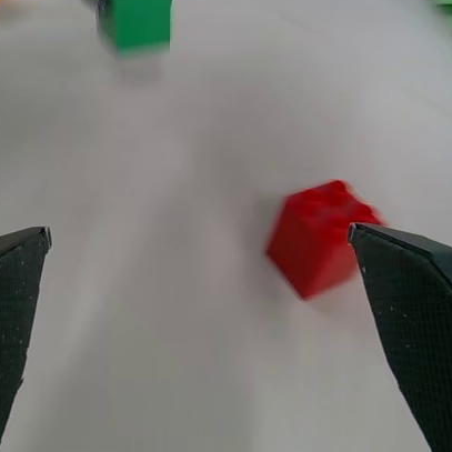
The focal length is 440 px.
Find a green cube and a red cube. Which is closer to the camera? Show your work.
Green cube: pixel (134, 21), depth ≈ 24.1 cm
Red cube: pixel (310, 249), depth ≈ 18.1 cm
Comparison: 18.1 < 24.1
Answer: red cube
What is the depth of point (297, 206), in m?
0.18
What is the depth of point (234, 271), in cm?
20.4
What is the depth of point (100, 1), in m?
0.23
